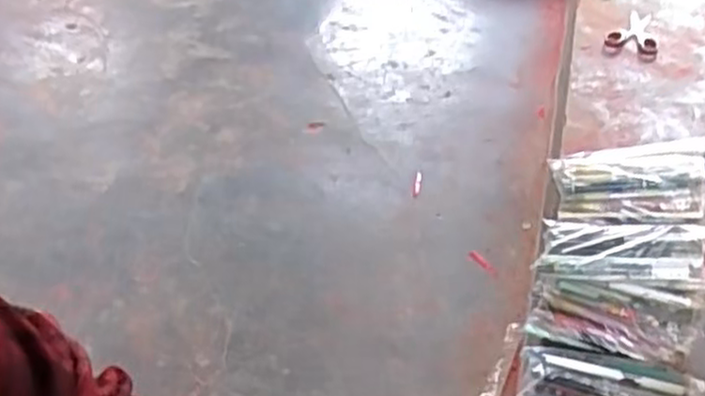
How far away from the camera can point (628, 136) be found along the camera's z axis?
1.028 m

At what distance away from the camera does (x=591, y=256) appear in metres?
0.726

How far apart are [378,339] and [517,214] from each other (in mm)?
331

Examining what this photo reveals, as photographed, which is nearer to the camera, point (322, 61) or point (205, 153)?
point (205, 153)

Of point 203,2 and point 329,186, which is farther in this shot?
point 203,2

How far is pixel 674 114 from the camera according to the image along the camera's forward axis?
106.6 cm

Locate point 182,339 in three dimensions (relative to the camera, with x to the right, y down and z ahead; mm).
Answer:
(-224, 186, 986)

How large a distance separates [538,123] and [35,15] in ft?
4.465

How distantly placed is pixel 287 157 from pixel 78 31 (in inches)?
31.80

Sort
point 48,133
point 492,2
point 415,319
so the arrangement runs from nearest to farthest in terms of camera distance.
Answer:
1. point 415,319
2. point 48,133
3. point 492,2

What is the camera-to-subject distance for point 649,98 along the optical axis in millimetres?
1084

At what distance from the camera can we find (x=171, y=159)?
1.307 metres

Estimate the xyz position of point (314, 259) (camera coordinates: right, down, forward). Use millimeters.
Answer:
(-58, 93, 1128)

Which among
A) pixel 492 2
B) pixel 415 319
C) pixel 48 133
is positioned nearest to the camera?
pixel 415 319

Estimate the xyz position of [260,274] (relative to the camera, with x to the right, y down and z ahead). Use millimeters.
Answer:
(-135, 112, 1097)

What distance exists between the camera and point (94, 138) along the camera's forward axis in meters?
1.411

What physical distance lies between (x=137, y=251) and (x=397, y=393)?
0.457m

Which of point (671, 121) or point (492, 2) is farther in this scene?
point (492, 2)

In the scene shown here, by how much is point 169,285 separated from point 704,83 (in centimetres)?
84.8

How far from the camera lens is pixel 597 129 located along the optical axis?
1045 mm

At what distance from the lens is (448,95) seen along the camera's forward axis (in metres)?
1.408

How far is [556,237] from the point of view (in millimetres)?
755

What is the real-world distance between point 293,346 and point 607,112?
1.818 feet
